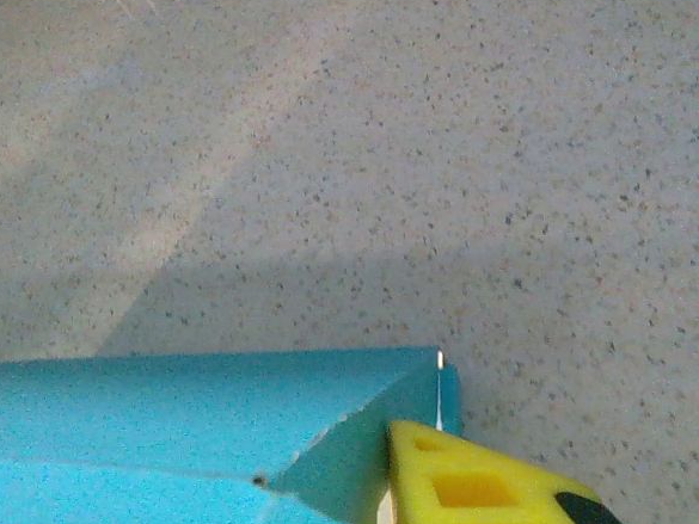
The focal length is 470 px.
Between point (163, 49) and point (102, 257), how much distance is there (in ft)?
0.606

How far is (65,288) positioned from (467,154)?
0.242 meters

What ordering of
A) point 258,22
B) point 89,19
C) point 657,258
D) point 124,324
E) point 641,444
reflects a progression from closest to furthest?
point 641,444, point 657,258, point 124,324, point 258,22, point 89,19

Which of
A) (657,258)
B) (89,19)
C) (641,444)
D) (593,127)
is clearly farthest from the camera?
(89,19)

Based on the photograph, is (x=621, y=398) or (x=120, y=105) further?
(x=120, y=105)

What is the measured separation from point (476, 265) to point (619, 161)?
0.260 ft

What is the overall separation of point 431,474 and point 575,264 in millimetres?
149

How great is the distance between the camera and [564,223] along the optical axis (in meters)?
0.199

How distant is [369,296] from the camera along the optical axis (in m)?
0.212

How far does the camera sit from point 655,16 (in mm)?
235

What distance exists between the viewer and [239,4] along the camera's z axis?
1.193 ft

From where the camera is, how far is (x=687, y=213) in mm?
185

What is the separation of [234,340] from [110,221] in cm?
13.2

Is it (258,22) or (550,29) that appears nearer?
(550,29)

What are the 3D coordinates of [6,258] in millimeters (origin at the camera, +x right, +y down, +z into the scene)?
(-225, -2, 308)

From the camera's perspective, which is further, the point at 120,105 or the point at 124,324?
the point at 120,105

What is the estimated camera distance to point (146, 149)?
0.314m

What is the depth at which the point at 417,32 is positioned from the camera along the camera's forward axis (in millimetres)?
285

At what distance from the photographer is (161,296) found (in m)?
0.251

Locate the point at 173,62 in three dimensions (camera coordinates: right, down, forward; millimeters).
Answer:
(-131, -149, 353)

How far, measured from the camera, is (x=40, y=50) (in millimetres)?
432

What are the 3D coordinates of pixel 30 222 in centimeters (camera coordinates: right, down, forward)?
(-21.6, -2.7, 31.8)

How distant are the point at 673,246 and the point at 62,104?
424 millimetres
